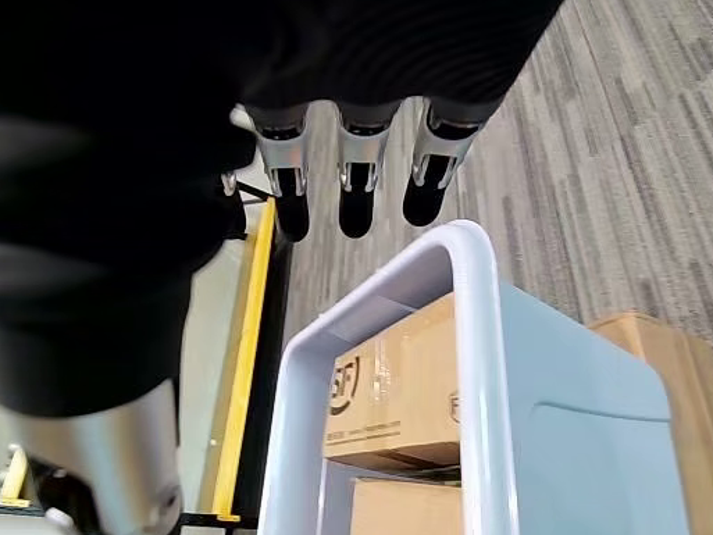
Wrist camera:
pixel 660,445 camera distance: 0.35 metres.
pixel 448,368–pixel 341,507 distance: 0.27 metres.
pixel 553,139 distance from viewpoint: 0.78 metres.
